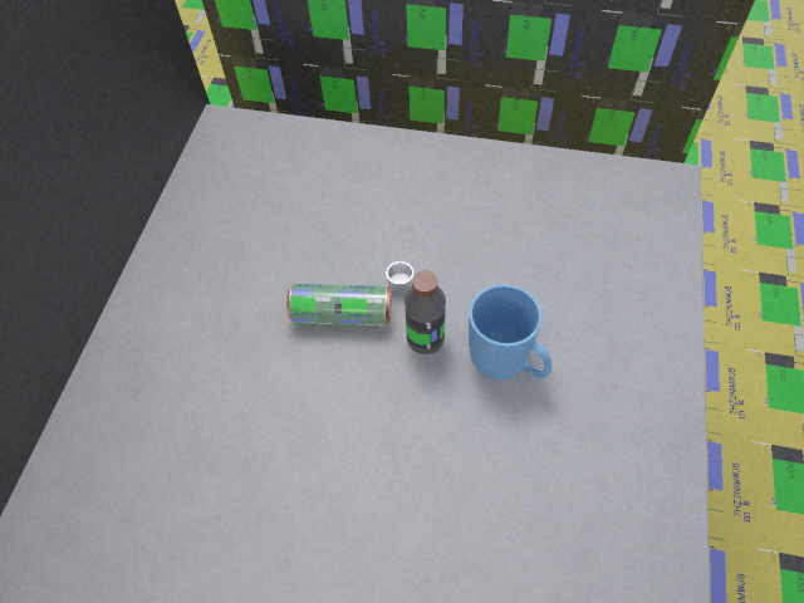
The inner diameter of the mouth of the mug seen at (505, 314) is 7.9cm.
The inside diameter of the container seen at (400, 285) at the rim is 3.3cm.
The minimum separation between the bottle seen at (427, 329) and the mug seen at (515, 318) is 3.1cm.
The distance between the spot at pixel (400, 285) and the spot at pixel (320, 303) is 11.2cm.
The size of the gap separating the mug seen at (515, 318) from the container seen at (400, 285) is 11.0cm.
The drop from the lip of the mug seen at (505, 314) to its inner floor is 9.5cm.
